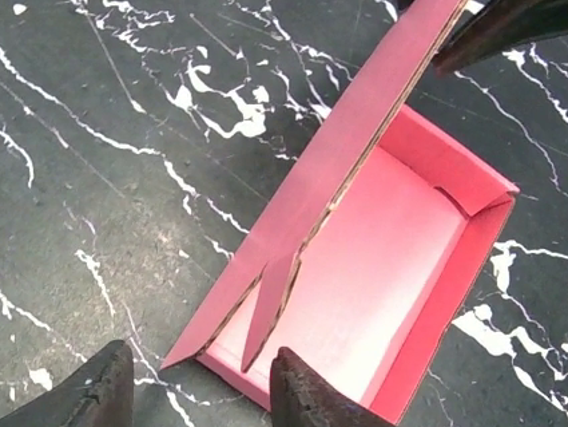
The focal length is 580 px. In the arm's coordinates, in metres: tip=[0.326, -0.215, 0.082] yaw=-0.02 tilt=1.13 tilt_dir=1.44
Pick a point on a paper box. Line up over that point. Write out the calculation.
Paper box: at (342, 284)
Where the gripper would land: (161, 379)
Gap right in the image ≈ 0.073 m
Gap up in the image ≈ 0.039 m
Image right, in the arm's axes = (cos(yaw), sin(yaw)) = (cos(-0.02), sin(-0.02)) = (1.000, -0.020)
Image up, in the arm's axes = (-sin(yaw), cos(yaw)) = (0.020, 1.000)
Move = gap right * image right + gap up * image up = 0.073 * (1.000, -0.020) + 0.039 * (0.020, 1.000) = (0.074, 0.038) m
Target = tip + move = (0.326, -0.215) + (0.074, 0.038) = (0.400, -0.177) m
Length of the move = sqrt(0.074^2 + 0.038^2) = 0.083 m
Already lined up (within 0.02 m)? 0.083 >= 0.02, so no
